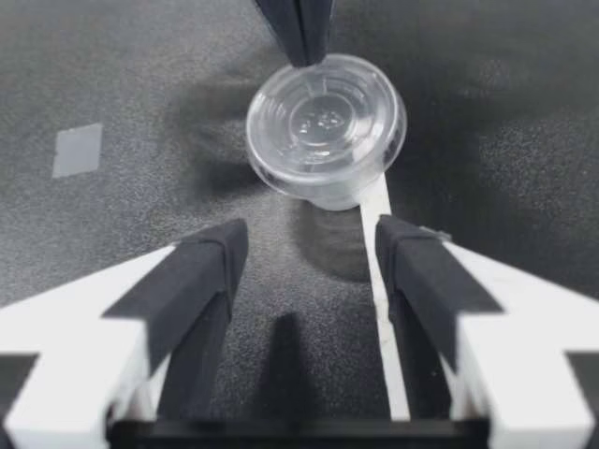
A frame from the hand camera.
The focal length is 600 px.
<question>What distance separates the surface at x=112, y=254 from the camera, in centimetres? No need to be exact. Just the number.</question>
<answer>20</answer>
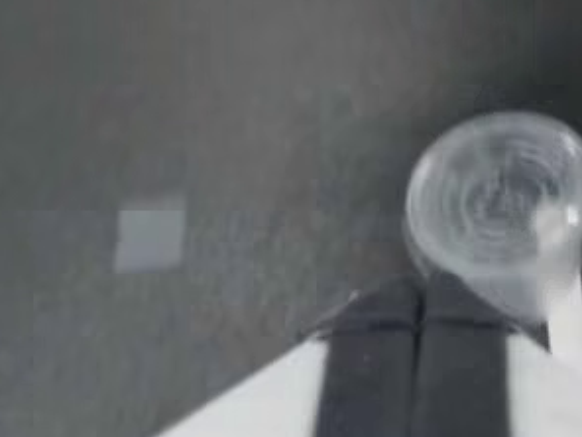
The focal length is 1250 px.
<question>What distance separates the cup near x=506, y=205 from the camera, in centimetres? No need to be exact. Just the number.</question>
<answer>28</answer>
